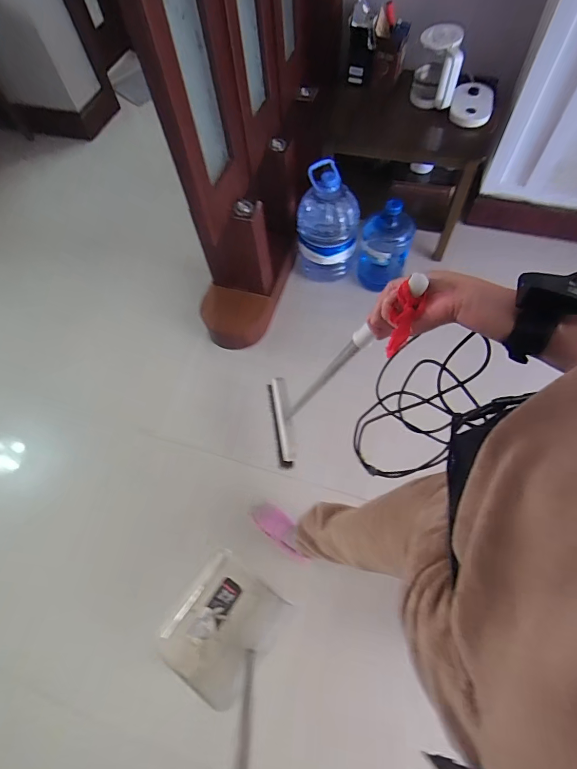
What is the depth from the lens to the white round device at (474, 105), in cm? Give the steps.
Edge pixels: (471, 82), (471, 129)
Physical size across the view ≈ 16.8 cm
Size in the image = 129 − 82 = 47 px
Focal length ≈ 400 px
Distance from the camera = focal length × physical size / size in the image = 400 × 16.8 / 47 = 143.0 cm
